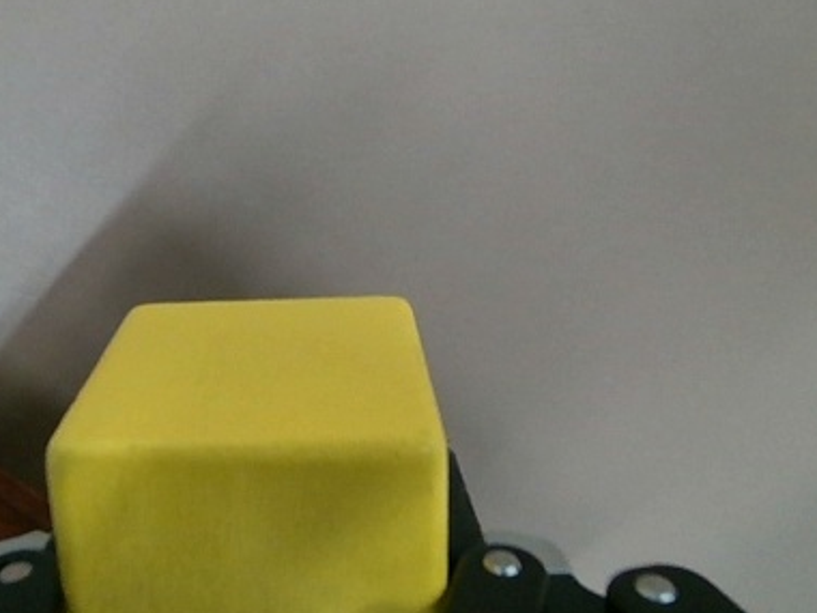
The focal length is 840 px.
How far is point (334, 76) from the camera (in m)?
0.412
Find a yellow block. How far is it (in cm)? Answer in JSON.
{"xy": [250, 454], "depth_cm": 10.1}
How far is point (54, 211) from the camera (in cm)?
43.1
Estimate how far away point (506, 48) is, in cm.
40.9
